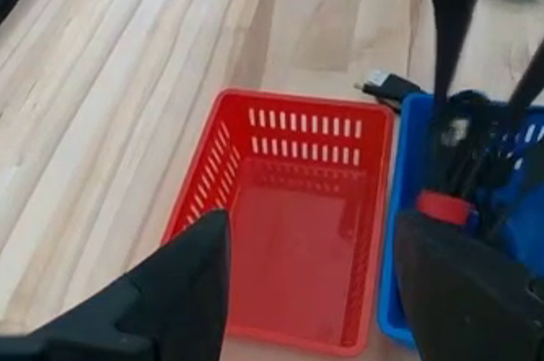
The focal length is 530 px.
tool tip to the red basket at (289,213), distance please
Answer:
Approximately 24.1 cm.
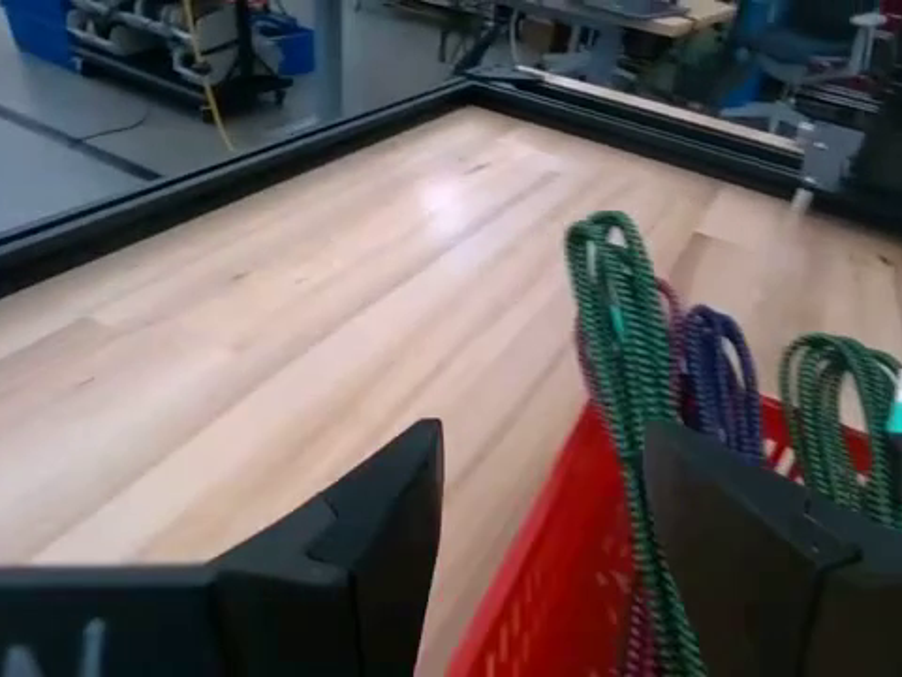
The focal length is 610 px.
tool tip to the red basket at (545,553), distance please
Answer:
Approximately 5.5 cm.
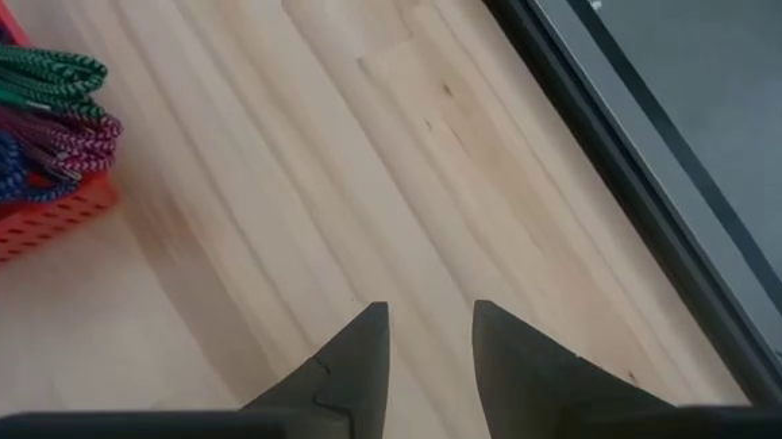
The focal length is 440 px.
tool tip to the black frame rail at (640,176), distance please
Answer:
Approximately 24.8 cm.
